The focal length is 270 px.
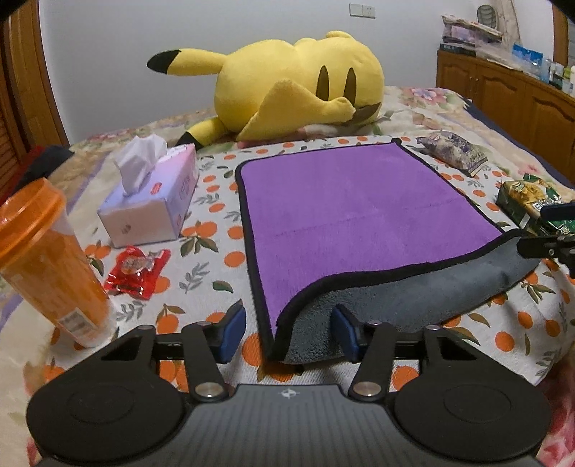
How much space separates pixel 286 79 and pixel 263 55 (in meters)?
0.128

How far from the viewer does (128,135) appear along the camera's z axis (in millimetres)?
654

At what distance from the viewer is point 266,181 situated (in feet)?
1.154

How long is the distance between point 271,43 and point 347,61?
168 millimetres

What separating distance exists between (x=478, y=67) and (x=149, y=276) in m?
1.857

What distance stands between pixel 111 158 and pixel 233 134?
32.1 cm

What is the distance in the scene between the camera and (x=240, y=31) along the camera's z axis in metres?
1.111

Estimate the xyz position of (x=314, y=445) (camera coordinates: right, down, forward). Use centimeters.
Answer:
(0.5, 3.9, 4.2)

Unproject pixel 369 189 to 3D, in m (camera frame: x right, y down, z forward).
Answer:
(0.102, -0.077, 0.328)

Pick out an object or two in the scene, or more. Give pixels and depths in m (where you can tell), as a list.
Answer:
- red wrapper [138,268]: 0.234 m
- purple towel [352,216]: 0.287 m
- orange bottle [47,259]
- tissue box [151,201]: 0.246 m
- yellow plush toy [295,86]: 0.400 m

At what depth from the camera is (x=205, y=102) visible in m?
1.370

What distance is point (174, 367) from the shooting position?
172 mm

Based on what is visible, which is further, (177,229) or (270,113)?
(270,113)

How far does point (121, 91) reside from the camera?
116.0 centimetres

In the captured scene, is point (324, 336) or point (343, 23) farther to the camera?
point (343, 23)

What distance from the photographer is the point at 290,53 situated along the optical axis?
0.458 m

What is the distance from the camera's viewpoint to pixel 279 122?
18.15 inches

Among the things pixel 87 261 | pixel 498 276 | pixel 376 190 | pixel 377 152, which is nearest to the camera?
pixel 87 261
